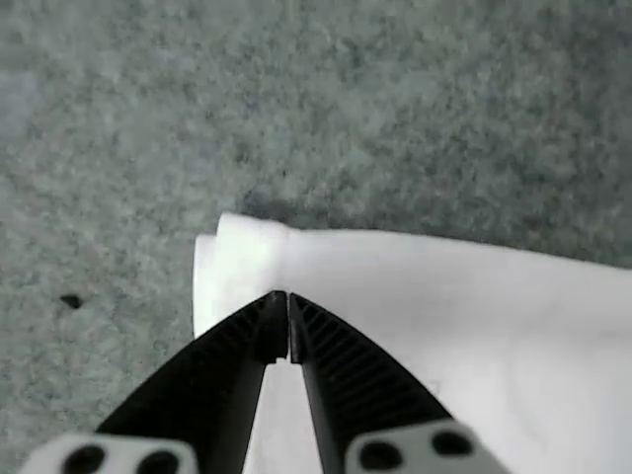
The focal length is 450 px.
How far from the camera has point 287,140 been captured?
0.13 metres

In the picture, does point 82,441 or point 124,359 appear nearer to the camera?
point 82,441

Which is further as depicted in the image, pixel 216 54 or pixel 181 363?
pixel 216 54

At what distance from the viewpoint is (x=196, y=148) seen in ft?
0.42

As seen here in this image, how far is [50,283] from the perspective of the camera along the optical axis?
14.0 centimetres

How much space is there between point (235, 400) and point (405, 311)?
66 mm

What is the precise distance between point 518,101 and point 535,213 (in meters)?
0.03

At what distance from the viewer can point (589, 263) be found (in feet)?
0.45

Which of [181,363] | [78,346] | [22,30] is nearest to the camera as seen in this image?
[181,363]

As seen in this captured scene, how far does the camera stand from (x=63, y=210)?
5.22 inches

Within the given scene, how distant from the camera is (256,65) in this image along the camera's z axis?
121 millimetres

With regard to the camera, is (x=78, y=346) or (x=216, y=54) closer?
(x=216, y=54)

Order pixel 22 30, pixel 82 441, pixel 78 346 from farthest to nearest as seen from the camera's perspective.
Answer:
pixel 78 346 → pixel 22 30 → pixel 82 441

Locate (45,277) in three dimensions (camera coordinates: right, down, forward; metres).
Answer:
(-0.080, 0.014, 0.139)

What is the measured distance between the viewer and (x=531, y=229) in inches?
5.27

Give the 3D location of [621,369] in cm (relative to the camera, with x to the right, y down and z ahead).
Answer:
(9.9, 4.3, 14.0)

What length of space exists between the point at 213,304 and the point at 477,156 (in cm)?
8.9

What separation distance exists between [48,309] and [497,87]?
0.487 ft

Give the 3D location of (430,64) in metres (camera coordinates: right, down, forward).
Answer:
(0.034, -0.045, 0.120)

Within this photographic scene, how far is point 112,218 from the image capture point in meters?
0.13

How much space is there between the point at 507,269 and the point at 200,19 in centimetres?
11.1

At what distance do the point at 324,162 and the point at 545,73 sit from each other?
0.209ft

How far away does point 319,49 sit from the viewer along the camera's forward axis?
4.70 inches
